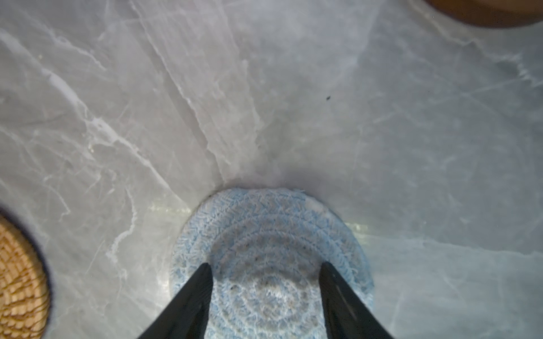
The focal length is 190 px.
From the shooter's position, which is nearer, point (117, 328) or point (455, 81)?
point (455, 81)

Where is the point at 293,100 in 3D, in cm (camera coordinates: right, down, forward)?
(1.4, -2.9, 9.3)

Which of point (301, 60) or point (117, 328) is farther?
point (117, 328)

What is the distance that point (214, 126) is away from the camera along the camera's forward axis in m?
0.097

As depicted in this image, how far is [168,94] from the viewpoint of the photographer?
0.097 m

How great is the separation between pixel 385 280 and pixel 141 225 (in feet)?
0.441

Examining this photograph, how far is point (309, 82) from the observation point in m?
0.092

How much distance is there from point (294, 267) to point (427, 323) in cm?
7.7

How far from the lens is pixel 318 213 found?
0.320 ft

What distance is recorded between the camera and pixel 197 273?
8.4 centimetres

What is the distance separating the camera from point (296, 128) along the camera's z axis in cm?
9.4

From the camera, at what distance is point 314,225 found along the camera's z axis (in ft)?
0.322

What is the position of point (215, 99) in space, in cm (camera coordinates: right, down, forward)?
(-2.5, -3.0, 9.5)

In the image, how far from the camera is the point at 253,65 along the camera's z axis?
0.303 feet

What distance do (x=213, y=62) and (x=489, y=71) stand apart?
0.420 ft

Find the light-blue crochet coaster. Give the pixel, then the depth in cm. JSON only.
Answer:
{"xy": [270, 232], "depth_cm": 10.0}
